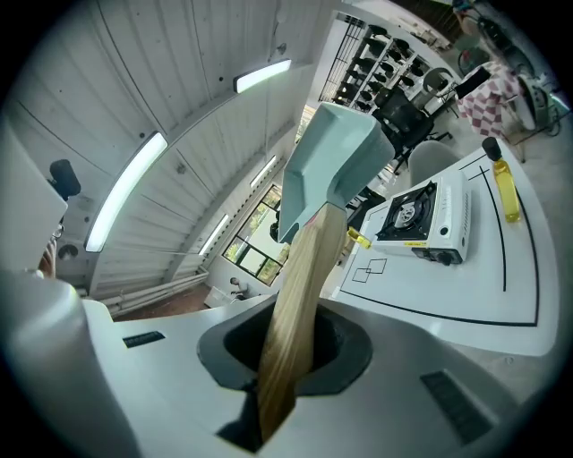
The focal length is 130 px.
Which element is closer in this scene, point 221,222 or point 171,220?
point 171,220

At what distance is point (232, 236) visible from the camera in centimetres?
451.2

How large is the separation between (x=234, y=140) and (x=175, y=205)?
63.50 inches

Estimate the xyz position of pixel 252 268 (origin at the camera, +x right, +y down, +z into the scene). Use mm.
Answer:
(-1204, 1385, 4563)

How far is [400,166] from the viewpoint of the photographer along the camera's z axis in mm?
1975

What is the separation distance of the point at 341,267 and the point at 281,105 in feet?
12.799

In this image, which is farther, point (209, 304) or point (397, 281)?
point (209, 304)

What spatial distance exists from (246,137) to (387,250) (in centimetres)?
319.0

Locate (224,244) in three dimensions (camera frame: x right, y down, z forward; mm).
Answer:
(-2178, 534, 4427)

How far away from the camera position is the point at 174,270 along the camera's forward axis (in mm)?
2523

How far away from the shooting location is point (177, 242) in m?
2.448

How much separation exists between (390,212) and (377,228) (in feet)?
0.627

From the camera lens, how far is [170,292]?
231.4 cm

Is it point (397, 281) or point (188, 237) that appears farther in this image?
point (188, 237)

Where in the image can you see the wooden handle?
(295, 296)

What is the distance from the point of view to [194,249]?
3.214 meters

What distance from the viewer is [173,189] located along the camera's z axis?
165.6 cm

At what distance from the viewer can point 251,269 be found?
178.87 inches
